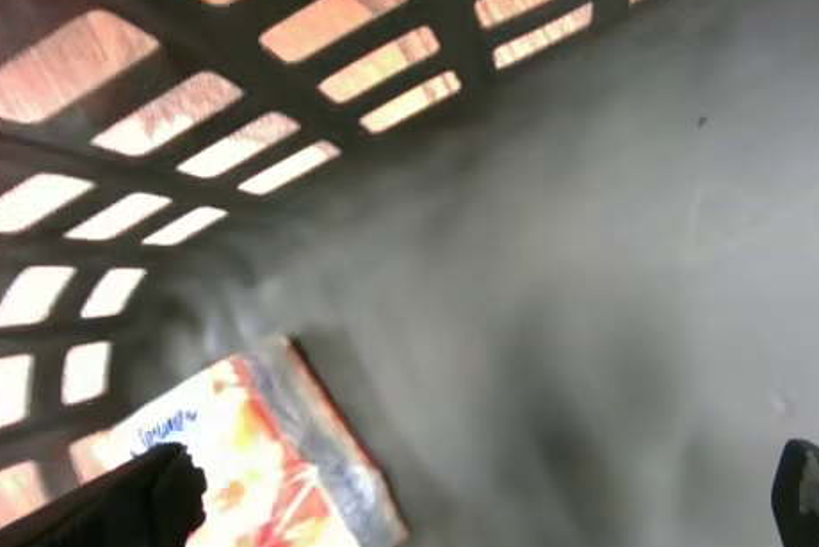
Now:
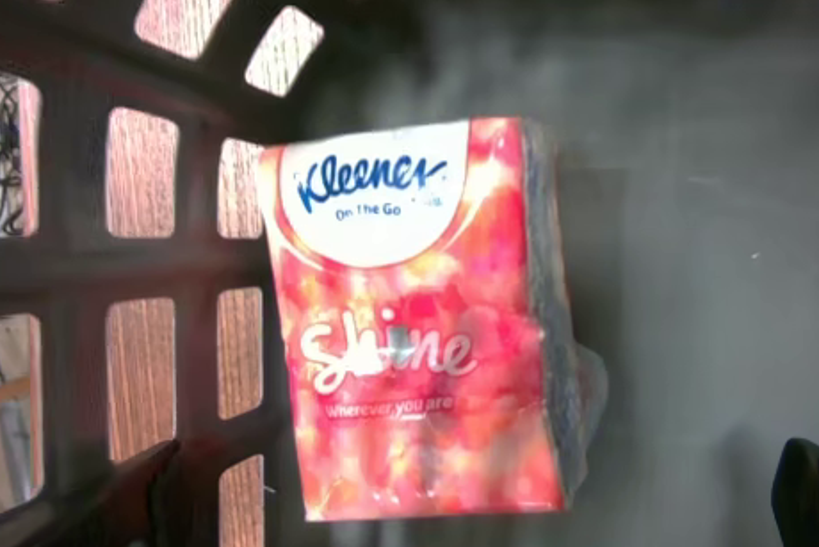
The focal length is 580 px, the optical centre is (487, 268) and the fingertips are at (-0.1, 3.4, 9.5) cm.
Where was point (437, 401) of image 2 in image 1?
[267, 543]
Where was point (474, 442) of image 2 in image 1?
out of view
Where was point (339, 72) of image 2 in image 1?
[136, 354]
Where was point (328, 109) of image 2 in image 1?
[141, 379]
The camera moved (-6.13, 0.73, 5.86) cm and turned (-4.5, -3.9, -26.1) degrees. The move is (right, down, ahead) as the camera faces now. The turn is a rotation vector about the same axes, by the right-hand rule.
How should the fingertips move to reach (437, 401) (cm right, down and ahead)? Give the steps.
Same point in image 1: (267, 543)
Lens distortion: small
Without the rotation = (267, 543) rotated by (4.5, 3.9, 26.1) degrees = (232, 376)
Parallax in x = 232 − 437 = -205 px
Pixels from centre = 232 − 487 = -255 px
Depth = (focal length × move right − pixels from centre × move ahead) / parallax = (580 × (-6.13) − (-255) × 5.86) / (-205) = (-3555.4 − (-1494.3)) / (-205) = -2061.1 / (-205) = 10.1 cm
Right of the camera = (x − centre x) × depth / focal length = (437 − 487) × 10.1 / 580 = -0.9 cm
Down from the camera = (y − centre y) × depth / focal length = (401 − 268) × 10.1 / 580 = 2.3 cm
Offset = (right, down, depth) − fingertips = (-0.9, 2.3, 10.1) − (-0.1, 3.4, 9.5) = (-0.8, -1.1, 0.6) cm
Is that point where the fingertips would close? maybe
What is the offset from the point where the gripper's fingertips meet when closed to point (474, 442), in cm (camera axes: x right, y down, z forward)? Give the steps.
Same point in image 1: out of view, so can't triangulate
Depth by eye ≈ 9.7 cm
Right of the camera = (x − centre x) × depth / focal length = (474 − 487) × 9.7 / 580 = -0.2 cm
Down from the camera = (y − centre y) × depth / focal length = (442 − 268) × 9.7 / 580 = 2.9 cm
Offset = (right, down, depth) − fingertips = (-0.2, 2.9, 9.7) − (-0.1, 3.4, 9.5) = (-0.1, -0.5, 0.2) cm
Is that point where the fingertips would close? yes
